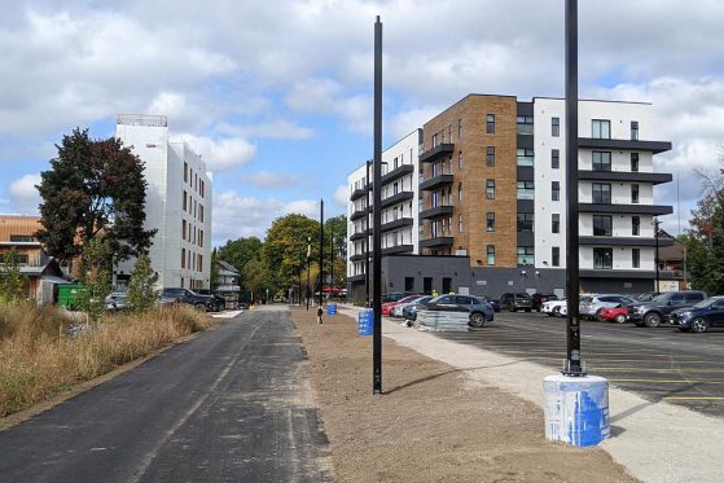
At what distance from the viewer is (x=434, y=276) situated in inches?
2737

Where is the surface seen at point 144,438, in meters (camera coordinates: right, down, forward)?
(-2.71, 2.45, 9.63)

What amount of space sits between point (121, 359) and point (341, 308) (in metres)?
52.4

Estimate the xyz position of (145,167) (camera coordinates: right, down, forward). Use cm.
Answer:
(-1759, -601, 6224)

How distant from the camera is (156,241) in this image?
6518 cm

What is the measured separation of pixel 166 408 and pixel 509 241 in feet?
195

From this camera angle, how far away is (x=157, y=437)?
972cm

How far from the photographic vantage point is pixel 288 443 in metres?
9.38

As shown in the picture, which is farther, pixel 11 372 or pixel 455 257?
pixel 455 257

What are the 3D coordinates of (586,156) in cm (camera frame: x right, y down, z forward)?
(2036, -777, 6959)

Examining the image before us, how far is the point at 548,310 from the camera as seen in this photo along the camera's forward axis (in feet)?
169

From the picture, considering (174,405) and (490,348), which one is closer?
(174,405)

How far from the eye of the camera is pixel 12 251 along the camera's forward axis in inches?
1097

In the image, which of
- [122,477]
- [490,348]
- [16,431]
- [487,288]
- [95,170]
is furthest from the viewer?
[487,288]

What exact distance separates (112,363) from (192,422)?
332 inches

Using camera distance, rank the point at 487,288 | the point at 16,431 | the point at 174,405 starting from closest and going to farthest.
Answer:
the point at 16,431 < the point at 174,405 < the point at 487,288

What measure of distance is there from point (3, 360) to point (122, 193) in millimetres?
44043

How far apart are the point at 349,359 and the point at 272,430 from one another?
960 centimetres

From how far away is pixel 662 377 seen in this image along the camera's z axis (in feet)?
51.4

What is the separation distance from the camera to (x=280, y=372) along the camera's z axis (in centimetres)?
1730

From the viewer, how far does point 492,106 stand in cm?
6918

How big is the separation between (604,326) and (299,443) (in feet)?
106

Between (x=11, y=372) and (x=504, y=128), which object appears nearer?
(x=11, y=372)
